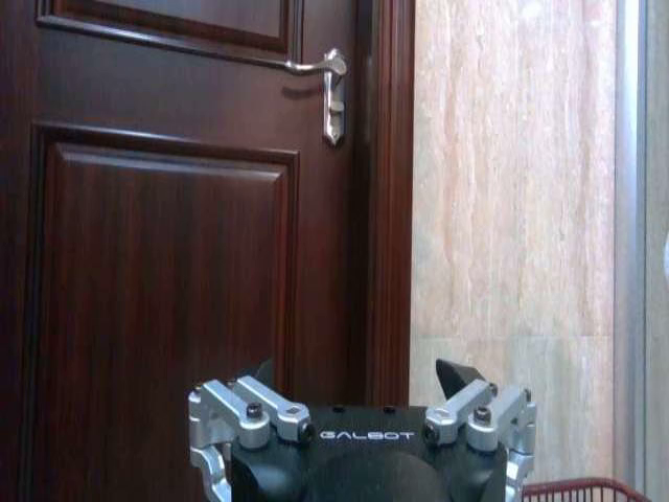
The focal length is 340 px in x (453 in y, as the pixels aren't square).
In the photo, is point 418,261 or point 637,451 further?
point 637,451

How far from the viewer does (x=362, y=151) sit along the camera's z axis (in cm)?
66.3

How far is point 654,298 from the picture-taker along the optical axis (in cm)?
69.6

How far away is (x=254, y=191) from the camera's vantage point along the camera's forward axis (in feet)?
2.17

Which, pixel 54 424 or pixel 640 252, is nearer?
pixel 54 424

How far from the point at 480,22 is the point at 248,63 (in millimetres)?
453

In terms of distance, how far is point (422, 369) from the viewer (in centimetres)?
62.3

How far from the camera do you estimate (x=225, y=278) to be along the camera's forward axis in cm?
64.9

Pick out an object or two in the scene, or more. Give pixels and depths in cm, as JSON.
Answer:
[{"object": "door handle", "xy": [328, 78], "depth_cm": 68.8}]

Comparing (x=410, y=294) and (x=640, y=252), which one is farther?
(x=640, y=252)

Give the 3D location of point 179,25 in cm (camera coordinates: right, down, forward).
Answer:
(-29.9, -31.8, 63.4)

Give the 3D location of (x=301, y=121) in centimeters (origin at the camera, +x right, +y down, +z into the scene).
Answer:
(-7.6, -19.7, 68.4)

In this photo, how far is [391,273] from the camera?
602mm

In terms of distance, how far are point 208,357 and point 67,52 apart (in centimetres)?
46.6

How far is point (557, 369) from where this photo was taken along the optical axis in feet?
2.23

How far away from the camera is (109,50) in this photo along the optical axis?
1.980 feet

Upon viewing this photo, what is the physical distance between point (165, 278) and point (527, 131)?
2.385 ft

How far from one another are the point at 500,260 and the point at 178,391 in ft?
2.09
